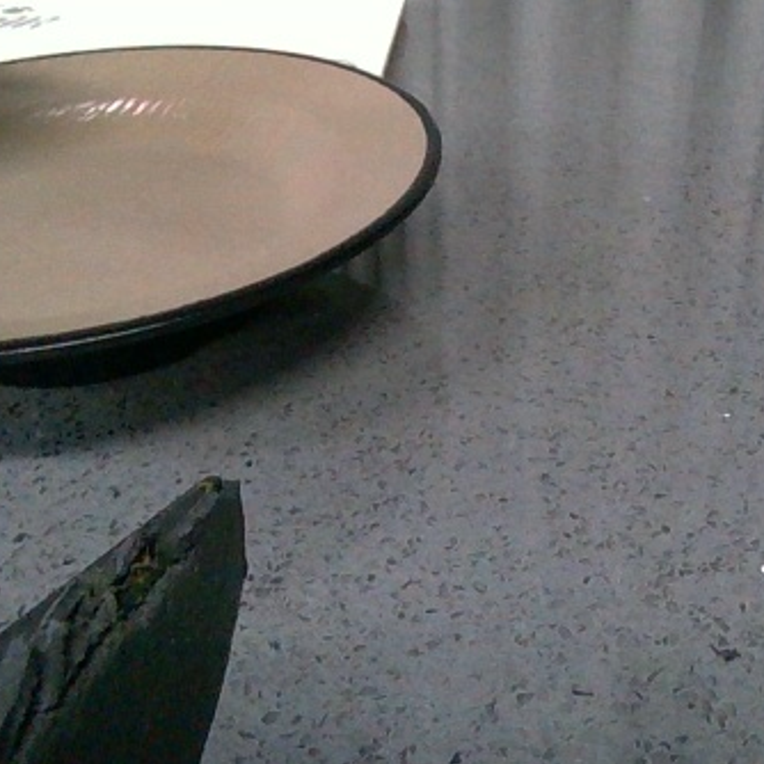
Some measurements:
Question for the scene: gripper goes 360mm ahead in its facing direction — is the plate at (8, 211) still beyond it? Answer in JSON.
Answer: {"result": false}
Sideways distance, fingertips to the plate (millimeters)? Answer in JSON. Count right as positive.
Answer: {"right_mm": -177}
